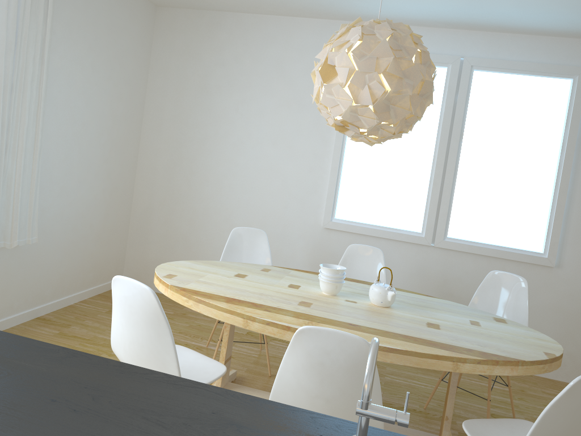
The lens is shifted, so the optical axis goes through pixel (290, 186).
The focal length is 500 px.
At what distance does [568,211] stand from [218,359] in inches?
115

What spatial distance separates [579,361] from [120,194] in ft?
13.6

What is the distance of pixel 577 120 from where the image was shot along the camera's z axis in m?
3.91

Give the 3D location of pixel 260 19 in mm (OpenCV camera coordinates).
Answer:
(-274, -1510, 4536)

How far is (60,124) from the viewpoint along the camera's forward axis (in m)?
3.72

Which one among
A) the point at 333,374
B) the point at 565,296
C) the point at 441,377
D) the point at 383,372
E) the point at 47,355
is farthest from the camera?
the point at 565,296

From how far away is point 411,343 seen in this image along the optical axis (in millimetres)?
2190

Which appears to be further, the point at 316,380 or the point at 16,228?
the point at 16,228

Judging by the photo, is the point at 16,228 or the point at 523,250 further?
the point at 523,250

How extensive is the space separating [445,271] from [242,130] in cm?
215

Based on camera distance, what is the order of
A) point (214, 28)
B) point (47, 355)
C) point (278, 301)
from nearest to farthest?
point (47, 355)
point (278, 301)
point (214, 28)

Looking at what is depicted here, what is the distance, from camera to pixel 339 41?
8.05ft

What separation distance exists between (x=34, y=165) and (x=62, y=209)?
1.84ft

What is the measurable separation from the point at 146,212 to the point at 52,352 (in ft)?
12.5

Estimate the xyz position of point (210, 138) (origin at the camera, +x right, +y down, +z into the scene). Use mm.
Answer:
(-747, -447, 4670)

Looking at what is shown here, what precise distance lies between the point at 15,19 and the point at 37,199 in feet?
3.94

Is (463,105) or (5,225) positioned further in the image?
(463,105)

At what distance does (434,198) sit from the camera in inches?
164

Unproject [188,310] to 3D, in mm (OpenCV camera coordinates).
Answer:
(-906, 1096, 4442)

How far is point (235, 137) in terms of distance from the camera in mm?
4611

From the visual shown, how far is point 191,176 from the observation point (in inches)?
186

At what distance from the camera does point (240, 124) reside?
4598mm

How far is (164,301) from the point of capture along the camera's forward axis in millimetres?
4602
